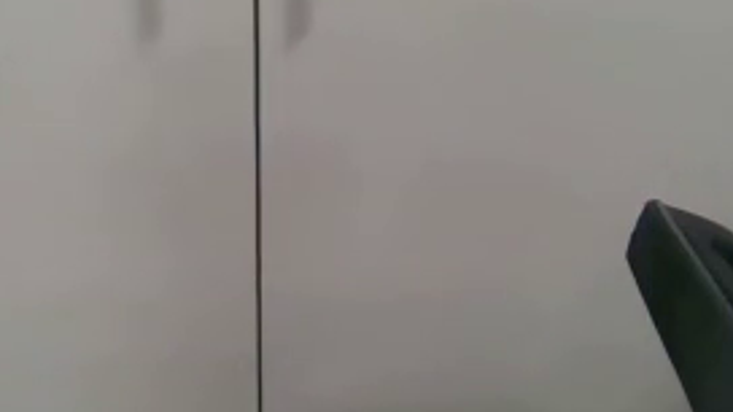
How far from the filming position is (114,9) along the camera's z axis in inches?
19.77

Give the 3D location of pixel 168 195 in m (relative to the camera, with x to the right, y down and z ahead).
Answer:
(-0.135, -0.008, 0.585)

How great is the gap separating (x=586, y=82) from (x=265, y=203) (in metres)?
0.216

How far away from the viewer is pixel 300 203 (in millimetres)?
599

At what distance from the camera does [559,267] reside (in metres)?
0.652

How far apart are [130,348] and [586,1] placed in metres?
0.411

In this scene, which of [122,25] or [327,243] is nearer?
[122,25]

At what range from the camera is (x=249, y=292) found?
0.647 metres

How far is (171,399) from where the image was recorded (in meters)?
0.715

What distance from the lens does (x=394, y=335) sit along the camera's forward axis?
2.245 ft

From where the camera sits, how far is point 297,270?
63.7cm

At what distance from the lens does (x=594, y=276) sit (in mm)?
658

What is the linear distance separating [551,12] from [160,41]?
0.227m

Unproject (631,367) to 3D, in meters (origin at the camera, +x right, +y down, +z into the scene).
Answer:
(0.208, 0.130, 0.724)

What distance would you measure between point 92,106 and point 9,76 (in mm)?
53

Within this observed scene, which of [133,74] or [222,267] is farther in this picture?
[222,267]

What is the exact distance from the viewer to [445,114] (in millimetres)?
565

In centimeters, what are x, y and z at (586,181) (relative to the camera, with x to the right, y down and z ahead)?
(14.2, -1.5, 60.6)

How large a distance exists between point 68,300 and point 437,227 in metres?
0.278

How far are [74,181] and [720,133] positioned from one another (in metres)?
0.418

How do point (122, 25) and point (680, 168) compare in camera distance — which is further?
point (680, 168)
